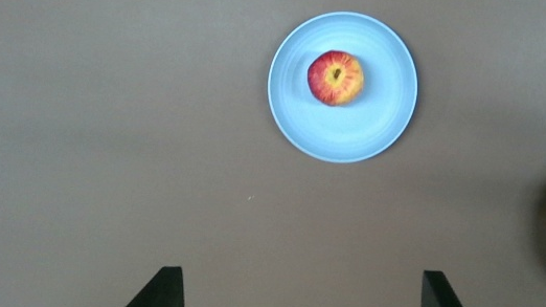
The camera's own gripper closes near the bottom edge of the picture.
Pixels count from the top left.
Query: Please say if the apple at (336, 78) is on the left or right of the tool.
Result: My answer: right.
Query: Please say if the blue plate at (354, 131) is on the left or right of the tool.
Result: My answer: right.
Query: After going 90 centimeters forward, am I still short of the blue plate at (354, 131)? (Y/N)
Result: N
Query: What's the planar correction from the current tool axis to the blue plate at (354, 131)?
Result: Move the gripper 0.045 meters to the right and 0.039 meters up.
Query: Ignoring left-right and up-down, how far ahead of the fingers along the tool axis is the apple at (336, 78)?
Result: Roughly 0.348 meters ahead of the tips.
